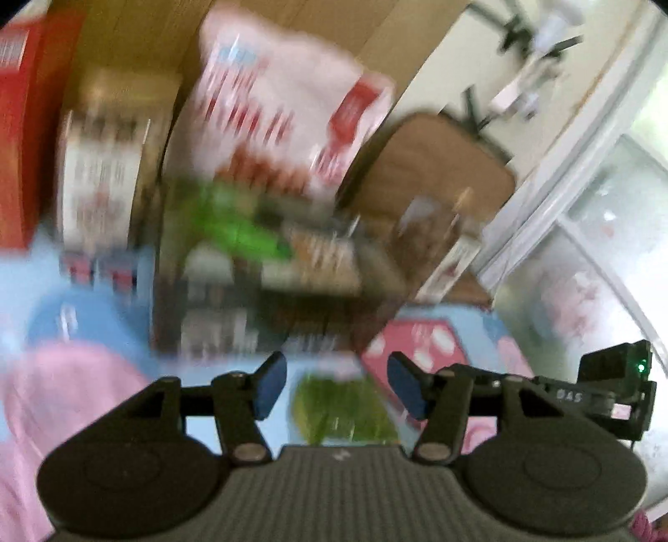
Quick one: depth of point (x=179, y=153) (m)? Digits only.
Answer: 0.240
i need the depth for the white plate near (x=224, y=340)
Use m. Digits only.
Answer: no white plate in this image
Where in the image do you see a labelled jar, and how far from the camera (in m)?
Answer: (x=100, y=184), 0.168 meters
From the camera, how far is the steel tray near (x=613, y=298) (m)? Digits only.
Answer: no steel tray in view
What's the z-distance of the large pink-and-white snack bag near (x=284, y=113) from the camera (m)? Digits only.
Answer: 0.254
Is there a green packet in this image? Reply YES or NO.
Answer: YES
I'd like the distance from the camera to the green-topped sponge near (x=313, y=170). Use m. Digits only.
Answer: not in frame
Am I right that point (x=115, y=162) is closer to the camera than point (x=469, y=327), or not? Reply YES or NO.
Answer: YES
